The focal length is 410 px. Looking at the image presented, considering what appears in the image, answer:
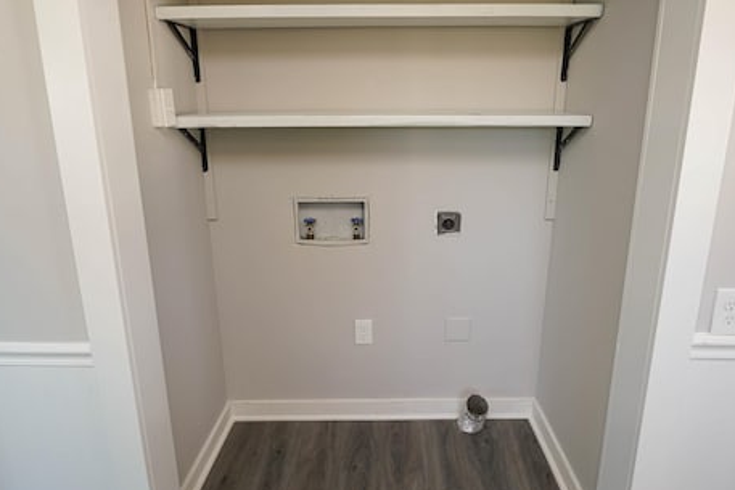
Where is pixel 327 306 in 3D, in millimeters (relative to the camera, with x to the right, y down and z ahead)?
(-170, 262, 1878)

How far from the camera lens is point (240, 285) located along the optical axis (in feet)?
6.11

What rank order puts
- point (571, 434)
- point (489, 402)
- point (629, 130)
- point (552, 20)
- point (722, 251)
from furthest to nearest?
point (489, 402) → point (571, 434) → point (552, 20) → point (629, 130) → point (722, 251)

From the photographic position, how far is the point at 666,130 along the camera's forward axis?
2.88 feet

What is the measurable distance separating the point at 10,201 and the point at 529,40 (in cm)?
165

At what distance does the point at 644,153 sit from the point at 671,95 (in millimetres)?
159

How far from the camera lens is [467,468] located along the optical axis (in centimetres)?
176

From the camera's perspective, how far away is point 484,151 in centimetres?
163

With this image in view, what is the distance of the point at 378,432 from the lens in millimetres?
1948

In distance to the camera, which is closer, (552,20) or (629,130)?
(629,130)

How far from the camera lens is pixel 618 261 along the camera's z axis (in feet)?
3.95

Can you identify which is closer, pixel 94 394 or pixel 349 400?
pixel 94 394

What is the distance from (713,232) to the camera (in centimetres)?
89

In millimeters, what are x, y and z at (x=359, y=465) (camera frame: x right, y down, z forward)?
(-25, 895, 1788)

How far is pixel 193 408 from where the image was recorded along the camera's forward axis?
1.67m

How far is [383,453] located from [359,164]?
1228 millimetres

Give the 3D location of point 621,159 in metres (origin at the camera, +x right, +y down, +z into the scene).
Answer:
(0.76, -0.26, 1.17)

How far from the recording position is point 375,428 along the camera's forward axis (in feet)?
6.48

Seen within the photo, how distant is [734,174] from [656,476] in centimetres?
80

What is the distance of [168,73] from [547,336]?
1.80m

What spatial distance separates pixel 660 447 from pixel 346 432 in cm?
127

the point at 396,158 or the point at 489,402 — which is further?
the point at 489,402

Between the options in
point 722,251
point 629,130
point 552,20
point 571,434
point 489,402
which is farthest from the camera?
point 489,402
